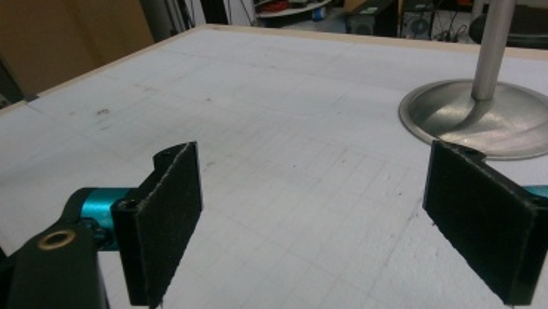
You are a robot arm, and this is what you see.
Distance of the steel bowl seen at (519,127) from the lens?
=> Roughly 27.4 cm from the viewpoint.
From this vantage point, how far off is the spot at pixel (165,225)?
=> Close to 7.7 cm.
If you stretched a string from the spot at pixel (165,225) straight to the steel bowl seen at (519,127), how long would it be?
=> Estimated: 31.2 cm.
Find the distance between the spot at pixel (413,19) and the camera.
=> Depth: 170.0 cm.
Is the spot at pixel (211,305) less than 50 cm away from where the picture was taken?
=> Yes.
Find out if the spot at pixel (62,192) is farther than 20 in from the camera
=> No.
